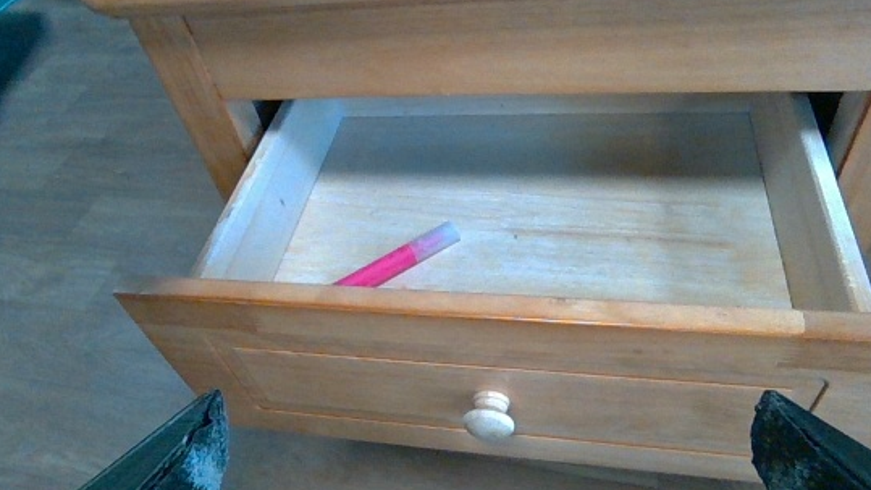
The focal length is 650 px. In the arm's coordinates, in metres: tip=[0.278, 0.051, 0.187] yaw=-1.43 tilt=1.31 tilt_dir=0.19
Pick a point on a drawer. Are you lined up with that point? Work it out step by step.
Drawer: at (519, 325)
Spot straight below the gripper: below the picture
Offset right in the picture ≈ 0.011 m
Offset up in the picture ≈ 0.120 m
Picture right, in the arm's axes = (cos(yaw), sin(yaw)) = (cos(-1.43), sin(-1.43)) = (0.140, -0.990)
Picture up, in the arm's axes = (-sin(yaw), cos(yaw)) = (0.990, 0.140)
Move = offset right · picture right + offset up · picture up = 0.011 · (0.140, -0.990) + 0.120 · (0.990, 0.140) = (0.120, 0.006) m
Target = tip + move = (0.278, 0.051) + (0.120, 0.006) = (0.398, 0.057) m
Distance to move = √(0.120² + 0.006²) = 0.120 m
Lined up (within 0.02 m)? 0.120 ≥ 0.02, so no
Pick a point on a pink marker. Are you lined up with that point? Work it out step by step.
Pink marker: at (395, 257)
Spot straight below the gripper: below the picture
Offset right in the picture ≈ -0.064 m
Offset up in the picture ≈ 0.253 m
Picture right, in the arm's axes = (cos(yaw), sin(yaw)) = (cos(-1.43), sin(-1.43)) = (0.140, -0.990)
Picture up, in the arm's axes = (-sin(yaw), cos(yaw)) = (0.990, 0.140)
Move = offset right · picture right + offset up · picture up = -0.064 · (0.140, -0.990) + 0.253 · (0.990, 0.140) = (0.242, 0.099) m
Target = tip + move = (0.278, 0.051) + (0.242, 0.099) = (0.520, 0.150) m
Distance to move = √(0.242² + 0.099²) = 0.261 m
Lined up (within 0.02 m)? 0.261 ≥ 0.02, so no
